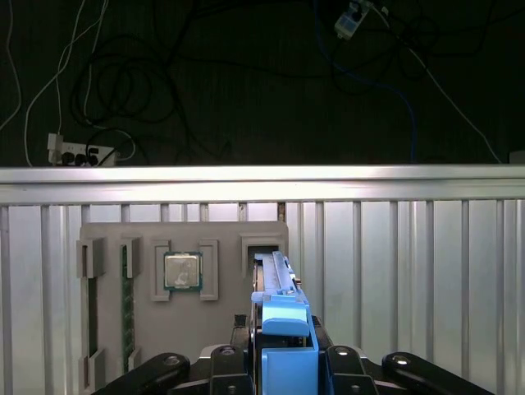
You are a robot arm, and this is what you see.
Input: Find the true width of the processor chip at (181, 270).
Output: around 3.6 cm
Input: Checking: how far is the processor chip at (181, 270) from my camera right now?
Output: around 30.9 cm
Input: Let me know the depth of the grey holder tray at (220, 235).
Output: around 32.2 cm
